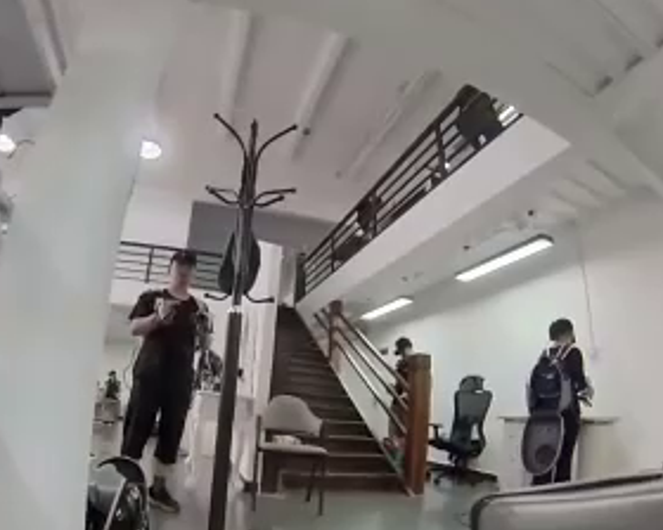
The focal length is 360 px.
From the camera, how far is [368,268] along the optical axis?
4.189 meters

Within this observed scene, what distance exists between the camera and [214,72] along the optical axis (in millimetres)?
4612

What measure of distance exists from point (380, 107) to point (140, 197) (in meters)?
4.072

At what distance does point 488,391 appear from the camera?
10.658 feet

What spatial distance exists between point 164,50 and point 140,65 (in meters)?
0.167

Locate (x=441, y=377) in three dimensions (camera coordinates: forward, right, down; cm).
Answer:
(402.3, 129.4, 122.2)

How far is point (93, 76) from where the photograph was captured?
0.752 meters

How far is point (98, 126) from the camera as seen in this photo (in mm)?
716

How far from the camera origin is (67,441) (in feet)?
1.713

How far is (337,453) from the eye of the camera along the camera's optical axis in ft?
8.940

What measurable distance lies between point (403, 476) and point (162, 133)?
5697 millimetres

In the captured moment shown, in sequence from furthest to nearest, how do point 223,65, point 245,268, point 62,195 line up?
point 223,65 > point 245,268 > point 62,195

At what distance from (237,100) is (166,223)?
229.4 centimetres

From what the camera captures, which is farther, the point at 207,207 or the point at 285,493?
the point at 207,207

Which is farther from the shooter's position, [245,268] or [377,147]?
[377,147]

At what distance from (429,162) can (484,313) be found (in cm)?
161.3

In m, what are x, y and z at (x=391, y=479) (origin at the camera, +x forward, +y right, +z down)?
(2.596, 0.568, 1.675)

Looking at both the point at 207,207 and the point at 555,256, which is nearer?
the point at 555,256

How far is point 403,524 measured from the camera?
172.1cm

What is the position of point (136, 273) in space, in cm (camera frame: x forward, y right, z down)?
(518.5, -306.2, 1.2)

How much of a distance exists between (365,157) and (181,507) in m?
5.875

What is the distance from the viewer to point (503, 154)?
2.662 metres

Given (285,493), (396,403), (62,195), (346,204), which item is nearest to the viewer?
(62,195)
